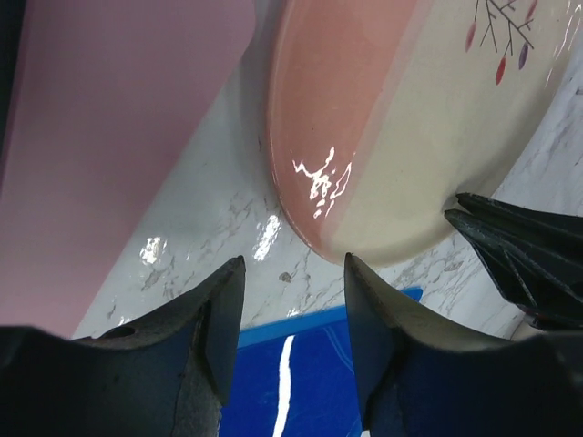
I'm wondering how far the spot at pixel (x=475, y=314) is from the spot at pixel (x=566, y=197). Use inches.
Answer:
6.3 in
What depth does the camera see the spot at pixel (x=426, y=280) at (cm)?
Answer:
29.5 cm
